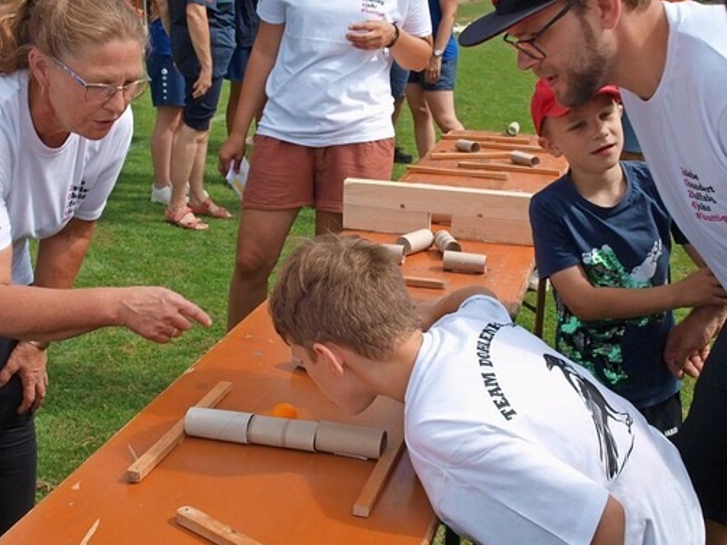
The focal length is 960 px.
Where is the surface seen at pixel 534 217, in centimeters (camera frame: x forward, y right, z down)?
(280, 50, -16)

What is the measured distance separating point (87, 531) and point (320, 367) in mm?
561

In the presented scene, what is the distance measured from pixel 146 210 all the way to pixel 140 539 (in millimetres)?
5743

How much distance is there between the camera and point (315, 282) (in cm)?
202

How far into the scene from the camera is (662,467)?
6.89 ft

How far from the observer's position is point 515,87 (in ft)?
47.3

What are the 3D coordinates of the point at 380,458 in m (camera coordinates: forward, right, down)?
(2.04, 0.04, 0.39)

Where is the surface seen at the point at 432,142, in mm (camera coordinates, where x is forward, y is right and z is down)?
(8044, 579, -1087)

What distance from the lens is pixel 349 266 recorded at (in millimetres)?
2037

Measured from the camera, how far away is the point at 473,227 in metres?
3.53

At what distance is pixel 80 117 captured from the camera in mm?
2337

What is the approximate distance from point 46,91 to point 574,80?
4.16 feet

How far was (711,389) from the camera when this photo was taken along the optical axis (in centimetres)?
251

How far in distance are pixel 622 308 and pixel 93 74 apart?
148 centimetres

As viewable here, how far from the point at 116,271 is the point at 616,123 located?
400 cm

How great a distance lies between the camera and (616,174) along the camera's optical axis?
283cm

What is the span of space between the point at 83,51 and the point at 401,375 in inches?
42.5

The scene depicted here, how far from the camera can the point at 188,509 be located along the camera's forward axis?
70.9 inches

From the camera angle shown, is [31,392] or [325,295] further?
[31,392]

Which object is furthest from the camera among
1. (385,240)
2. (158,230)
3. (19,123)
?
(158,230)

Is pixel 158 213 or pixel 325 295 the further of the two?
pixel 158 213

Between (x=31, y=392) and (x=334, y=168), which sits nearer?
(x=31, y=392)

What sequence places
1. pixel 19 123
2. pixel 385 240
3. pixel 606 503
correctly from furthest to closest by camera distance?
1. pixel 385 240
2. pixel 19 123
3. pixel 606 503
